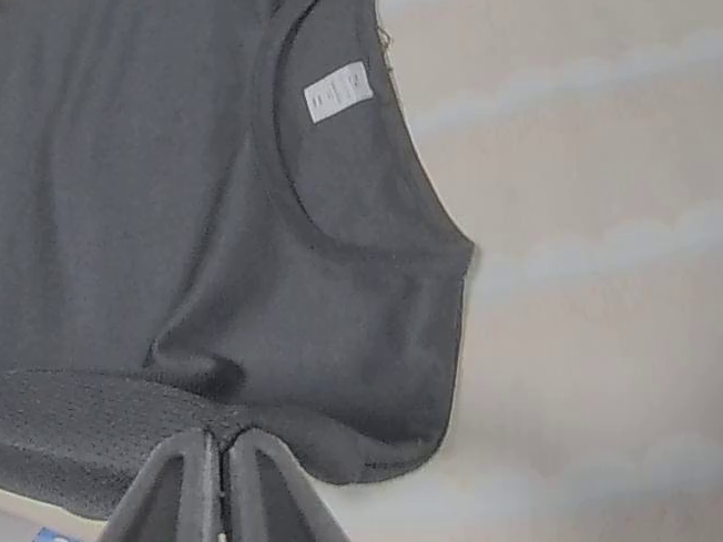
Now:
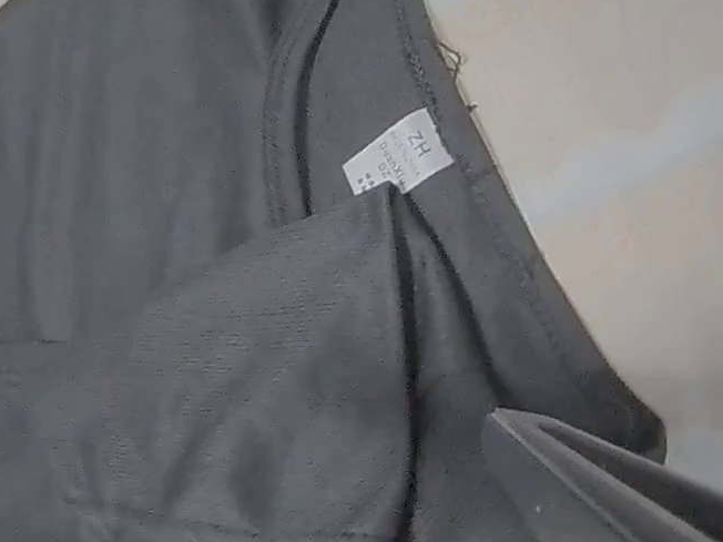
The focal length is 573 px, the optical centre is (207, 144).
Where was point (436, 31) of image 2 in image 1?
[378, 22]
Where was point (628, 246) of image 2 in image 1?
[467, 152]
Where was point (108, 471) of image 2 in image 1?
[95, 278]
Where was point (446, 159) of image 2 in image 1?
[369, 93]
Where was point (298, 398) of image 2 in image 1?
[251, 221]
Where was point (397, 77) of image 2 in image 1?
[349, 45]
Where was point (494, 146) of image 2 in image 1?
[397, 90]
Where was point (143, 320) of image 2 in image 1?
[145, 176]
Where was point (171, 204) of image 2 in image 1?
[180, 106]
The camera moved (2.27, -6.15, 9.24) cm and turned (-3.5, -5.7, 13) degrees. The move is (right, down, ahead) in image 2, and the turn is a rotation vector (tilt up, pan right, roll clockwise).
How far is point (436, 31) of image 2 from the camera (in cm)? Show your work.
Match in image 1: (378, 22)
Lens distortion: too large to triangulate
Estimated depth ≈ 17.5 cm
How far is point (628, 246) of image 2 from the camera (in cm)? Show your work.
Match in image 1: (467, 152)
Lens distortion: too large to triangulate
Estimated depth ≈ 12.0 cm
